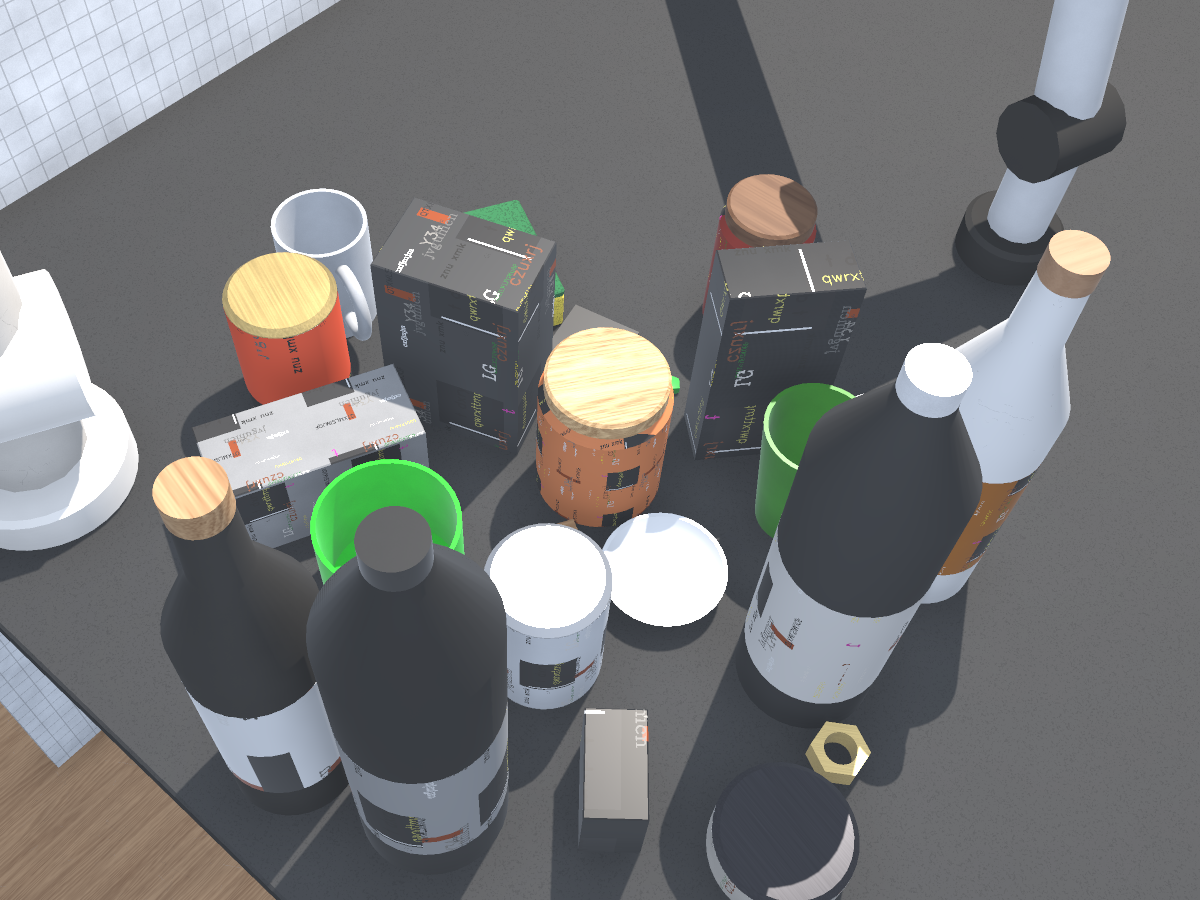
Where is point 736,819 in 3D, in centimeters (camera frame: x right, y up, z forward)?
(7.8, -21.1, 71.1)

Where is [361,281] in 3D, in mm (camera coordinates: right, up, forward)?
(-172, 122, 900)

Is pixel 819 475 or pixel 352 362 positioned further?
pixel 352 362

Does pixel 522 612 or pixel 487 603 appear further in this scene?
pixel 522 612

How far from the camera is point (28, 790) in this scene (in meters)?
1.512

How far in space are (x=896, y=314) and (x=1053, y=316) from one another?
1.163 feet

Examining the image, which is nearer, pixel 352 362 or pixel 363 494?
pixel 363 494

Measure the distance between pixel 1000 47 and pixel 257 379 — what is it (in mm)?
769

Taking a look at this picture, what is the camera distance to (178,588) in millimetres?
564

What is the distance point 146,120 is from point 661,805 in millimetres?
715

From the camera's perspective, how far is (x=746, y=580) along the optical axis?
2.751ft

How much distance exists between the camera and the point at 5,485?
798 millimetres

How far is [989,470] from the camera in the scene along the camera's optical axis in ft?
2.304

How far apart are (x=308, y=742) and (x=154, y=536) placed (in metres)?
0.245

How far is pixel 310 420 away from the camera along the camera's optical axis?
801mm

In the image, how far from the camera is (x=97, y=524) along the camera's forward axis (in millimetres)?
827

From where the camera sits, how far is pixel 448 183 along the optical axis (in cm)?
103.2
